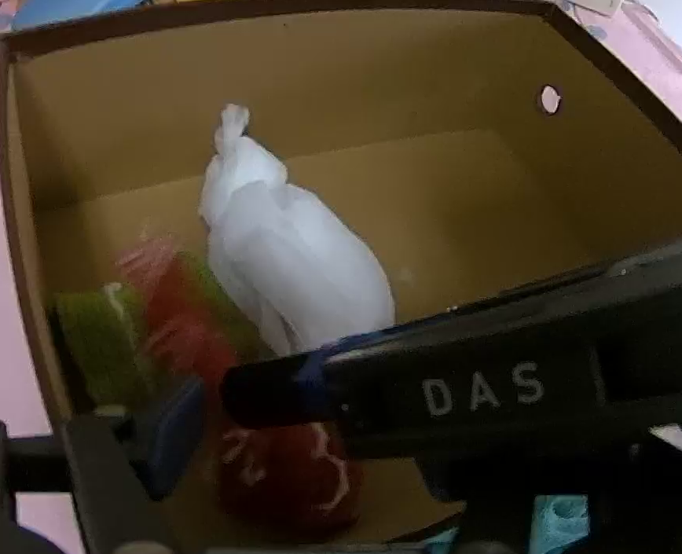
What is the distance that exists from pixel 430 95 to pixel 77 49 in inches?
8.71

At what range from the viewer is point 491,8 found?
0.315 meters

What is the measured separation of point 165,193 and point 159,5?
0.111m

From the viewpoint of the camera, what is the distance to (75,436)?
0.289 feet

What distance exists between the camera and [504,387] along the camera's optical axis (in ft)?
0.272

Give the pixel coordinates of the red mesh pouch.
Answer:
(289, 478)

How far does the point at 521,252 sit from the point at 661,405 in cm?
29.6

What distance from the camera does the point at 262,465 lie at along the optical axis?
0.657 feet

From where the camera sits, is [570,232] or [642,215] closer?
[642,215]

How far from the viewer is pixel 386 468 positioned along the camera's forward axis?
242 millimetres

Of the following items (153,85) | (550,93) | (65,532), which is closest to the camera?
(65,532)

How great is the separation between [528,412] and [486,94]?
34.2 cm

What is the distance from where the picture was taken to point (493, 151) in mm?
401

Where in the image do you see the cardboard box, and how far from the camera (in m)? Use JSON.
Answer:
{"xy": [298, 74], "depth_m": 0.291}

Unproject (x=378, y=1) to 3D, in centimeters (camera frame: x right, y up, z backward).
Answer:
(2.0, 14.0, -27.6)

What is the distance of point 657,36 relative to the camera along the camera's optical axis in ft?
2.071

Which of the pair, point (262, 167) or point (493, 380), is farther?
point (262, 167)

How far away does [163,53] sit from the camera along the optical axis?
0.240 meters

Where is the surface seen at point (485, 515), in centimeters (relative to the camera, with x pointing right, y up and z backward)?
(1.9, -3.2, -7.2)
